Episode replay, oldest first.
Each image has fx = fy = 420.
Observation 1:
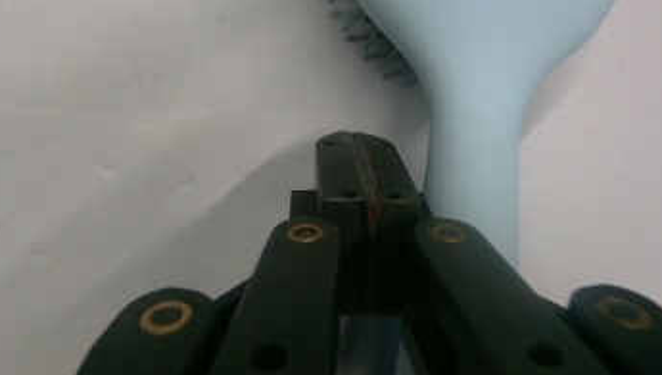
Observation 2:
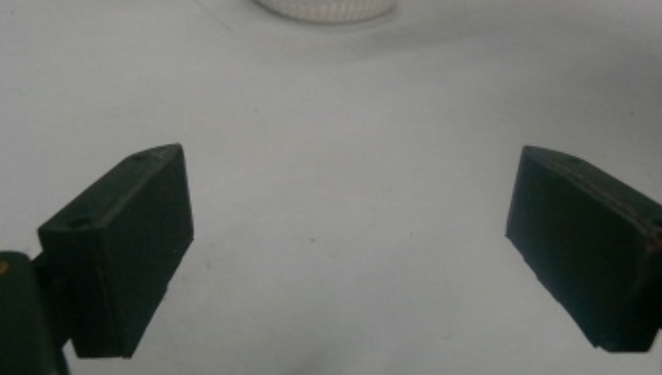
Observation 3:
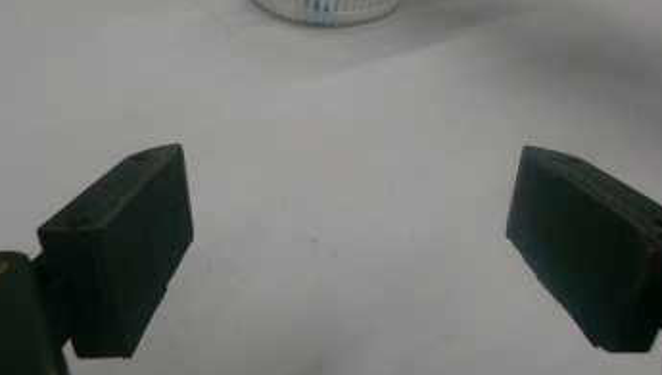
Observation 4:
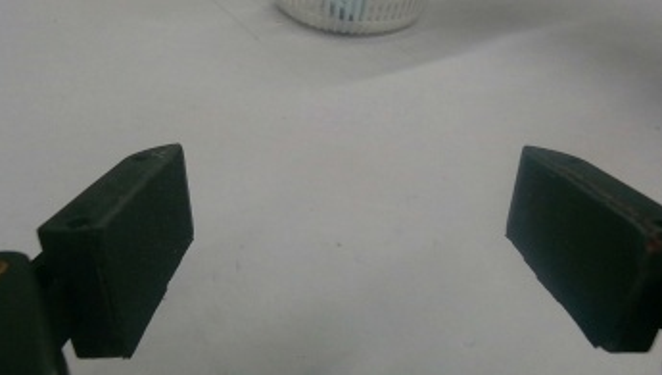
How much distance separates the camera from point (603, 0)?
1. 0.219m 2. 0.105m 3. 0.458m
3
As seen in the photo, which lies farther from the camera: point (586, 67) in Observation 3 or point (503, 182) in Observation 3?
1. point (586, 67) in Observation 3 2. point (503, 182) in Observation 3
1
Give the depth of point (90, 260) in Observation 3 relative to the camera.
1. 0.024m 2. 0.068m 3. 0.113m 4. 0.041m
2
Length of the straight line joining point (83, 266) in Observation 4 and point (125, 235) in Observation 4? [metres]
0.009m
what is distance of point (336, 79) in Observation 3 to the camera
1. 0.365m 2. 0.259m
2
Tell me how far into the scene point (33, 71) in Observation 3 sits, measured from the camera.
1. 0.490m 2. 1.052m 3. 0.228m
3
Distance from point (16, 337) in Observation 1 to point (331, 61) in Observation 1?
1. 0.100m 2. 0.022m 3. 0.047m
1
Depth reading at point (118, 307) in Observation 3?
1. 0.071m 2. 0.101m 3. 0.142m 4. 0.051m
1
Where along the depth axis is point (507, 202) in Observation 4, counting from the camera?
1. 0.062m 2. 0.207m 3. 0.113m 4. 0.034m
2
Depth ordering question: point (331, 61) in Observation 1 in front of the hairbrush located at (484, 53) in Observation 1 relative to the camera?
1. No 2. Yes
1
